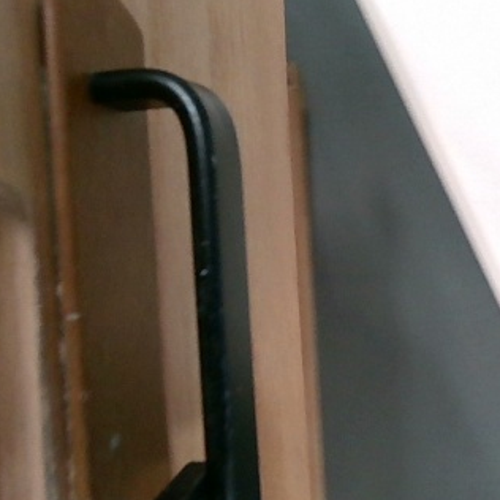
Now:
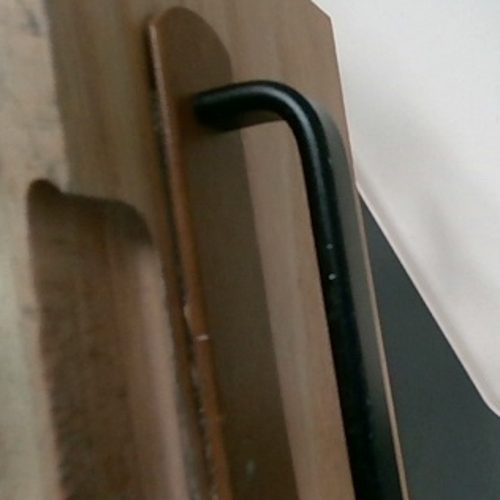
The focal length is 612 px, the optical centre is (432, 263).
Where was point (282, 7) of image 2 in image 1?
moved
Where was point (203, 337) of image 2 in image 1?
moved
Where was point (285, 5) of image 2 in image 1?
moved
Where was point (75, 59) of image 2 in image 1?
moved
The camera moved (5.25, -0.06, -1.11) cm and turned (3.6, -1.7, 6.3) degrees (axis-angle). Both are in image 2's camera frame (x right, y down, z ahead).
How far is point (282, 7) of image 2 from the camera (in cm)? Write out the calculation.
In image 1: it moved, so can't triangulate
Depth by eye ≈ 22.1 cm
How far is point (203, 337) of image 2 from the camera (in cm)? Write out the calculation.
In image 1: it moved, so can't triangulate
Depth by eye ≈ 13.6 cm
